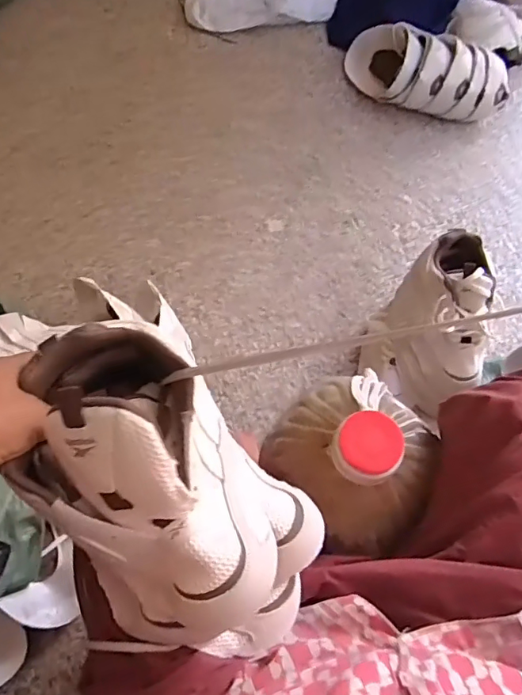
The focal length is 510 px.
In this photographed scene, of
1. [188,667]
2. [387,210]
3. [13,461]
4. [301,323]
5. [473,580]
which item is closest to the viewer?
[13,461]

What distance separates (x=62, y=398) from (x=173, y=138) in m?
1.009

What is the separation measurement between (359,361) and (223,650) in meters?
0.611

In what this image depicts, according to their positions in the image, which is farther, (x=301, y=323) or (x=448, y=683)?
(x=301, y=323)

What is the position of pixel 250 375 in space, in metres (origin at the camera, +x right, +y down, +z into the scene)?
(-0.019, 0.051, 0.933)

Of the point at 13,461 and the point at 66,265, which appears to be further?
the point at 66,265

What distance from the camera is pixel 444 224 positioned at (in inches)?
41.57

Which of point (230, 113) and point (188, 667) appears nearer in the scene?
point (188, 667)

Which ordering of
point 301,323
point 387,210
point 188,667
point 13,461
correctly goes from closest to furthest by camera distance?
point 13,461 → point 188,667 → point 301,323 → point 387,210

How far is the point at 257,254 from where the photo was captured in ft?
3.405

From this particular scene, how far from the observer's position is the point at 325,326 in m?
0.968

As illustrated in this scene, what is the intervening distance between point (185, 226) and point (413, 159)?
20.96 inches

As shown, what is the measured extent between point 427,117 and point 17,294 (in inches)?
38.96

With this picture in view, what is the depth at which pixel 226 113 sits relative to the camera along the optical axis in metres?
1.182

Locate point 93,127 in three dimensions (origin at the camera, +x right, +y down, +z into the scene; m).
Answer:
(-0.391, -0.516, 1.181)

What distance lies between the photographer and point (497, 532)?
1.414 feet

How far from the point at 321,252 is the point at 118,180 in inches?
18.99

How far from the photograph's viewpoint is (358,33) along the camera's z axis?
124.5 centimetres

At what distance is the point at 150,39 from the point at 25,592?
4.286 feet

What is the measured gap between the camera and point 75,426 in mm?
288

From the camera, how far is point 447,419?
0.549 meters

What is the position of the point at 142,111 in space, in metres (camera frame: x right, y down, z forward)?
(-0.279, -0.556, 1.189)

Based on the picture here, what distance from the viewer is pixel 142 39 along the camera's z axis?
1.328 metres
